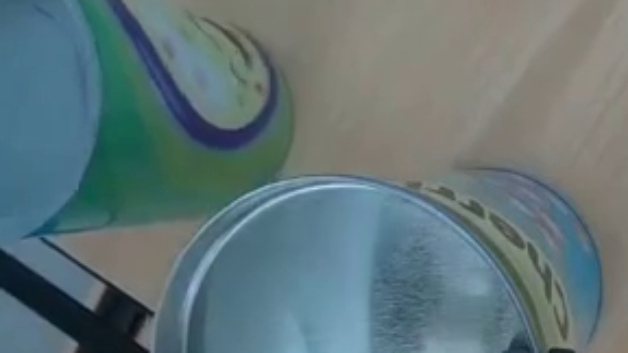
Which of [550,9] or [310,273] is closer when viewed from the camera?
[310,273]

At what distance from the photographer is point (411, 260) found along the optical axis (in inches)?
4.51

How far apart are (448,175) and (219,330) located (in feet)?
0.194

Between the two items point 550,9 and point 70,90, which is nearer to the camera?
point 70,90

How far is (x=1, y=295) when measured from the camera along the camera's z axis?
1.622 m

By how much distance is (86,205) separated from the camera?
16.2 cm

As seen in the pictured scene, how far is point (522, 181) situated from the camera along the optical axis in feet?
0.572

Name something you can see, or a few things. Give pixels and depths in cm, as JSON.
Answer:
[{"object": "green-labelled can", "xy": [49, 99], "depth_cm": 16.2}]

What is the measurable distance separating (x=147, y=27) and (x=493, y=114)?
0.301 ft

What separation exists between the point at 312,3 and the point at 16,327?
156.1cm

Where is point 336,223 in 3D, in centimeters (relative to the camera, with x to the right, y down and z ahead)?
(0.4, 0.8, 11.9)

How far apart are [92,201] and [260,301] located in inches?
2.19

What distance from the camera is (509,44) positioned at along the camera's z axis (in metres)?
0.197

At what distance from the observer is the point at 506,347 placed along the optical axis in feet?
0.358

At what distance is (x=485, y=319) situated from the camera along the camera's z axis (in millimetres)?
110

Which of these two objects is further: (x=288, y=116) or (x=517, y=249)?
(x=288, y=116)

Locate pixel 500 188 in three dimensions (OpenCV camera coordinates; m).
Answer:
(0.040, 0.002, 0.150)

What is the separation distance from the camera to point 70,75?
0.160 m
